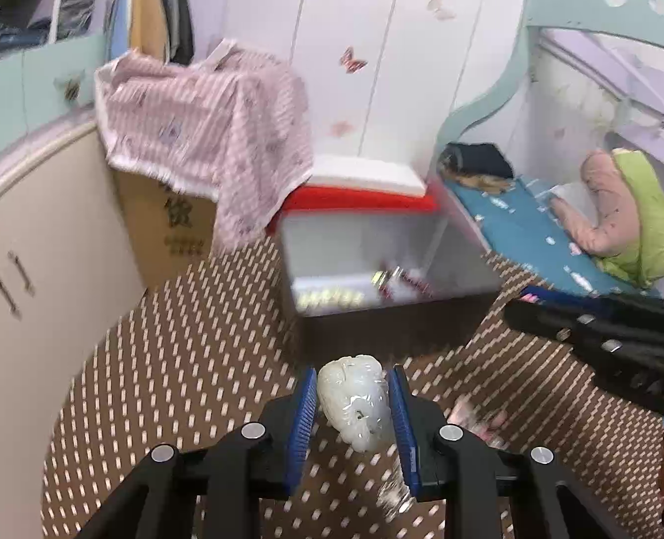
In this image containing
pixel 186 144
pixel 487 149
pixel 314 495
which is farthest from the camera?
pixel 487 149

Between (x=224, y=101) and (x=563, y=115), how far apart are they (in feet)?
5.64

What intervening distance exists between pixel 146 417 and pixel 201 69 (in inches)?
51.13

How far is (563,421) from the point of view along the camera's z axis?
0.562 ft

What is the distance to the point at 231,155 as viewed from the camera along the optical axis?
67.1 cm

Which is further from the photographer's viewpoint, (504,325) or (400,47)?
(400,47)

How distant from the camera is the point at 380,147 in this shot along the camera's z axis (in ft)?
4.78

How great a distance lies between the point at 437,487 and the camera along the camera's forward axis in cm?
5.9

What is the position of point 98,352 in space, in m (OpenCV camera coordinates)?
(-0.186, 0.059, 0.183)

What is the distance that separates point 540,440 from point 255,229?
785mm

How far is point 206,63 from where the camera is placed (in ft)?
3.24

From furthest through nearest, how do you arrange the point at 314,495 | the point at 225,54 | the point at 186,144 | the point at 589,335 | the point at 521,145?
the point at 521,145
the point at 225,54
the point at 186,144
the point at 314,495
the point at 589,335

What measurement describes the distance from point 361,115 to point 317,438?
1.47 meters

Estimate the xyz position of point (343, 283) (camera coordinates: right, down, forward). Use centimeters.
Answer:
(1.0, 1.2, 26.8)

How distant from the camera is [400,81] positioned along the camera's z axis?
1229 mm

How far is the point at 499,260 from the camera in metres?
0.33

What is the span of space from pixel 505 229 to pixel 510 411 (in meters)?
1.03

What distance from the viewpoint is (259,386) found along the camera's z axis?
0.19 m

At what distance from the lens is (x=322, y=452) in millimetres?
156

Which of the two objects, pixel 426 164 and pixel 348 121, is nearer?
pixel 348 121

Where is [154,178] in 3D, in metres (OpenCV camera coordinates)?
(-0.527, -0.277, 0.770)

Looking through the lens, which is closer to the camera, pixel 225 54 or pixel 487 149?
pixel 225 54

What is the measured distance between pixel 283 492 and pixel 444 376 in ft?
0.57
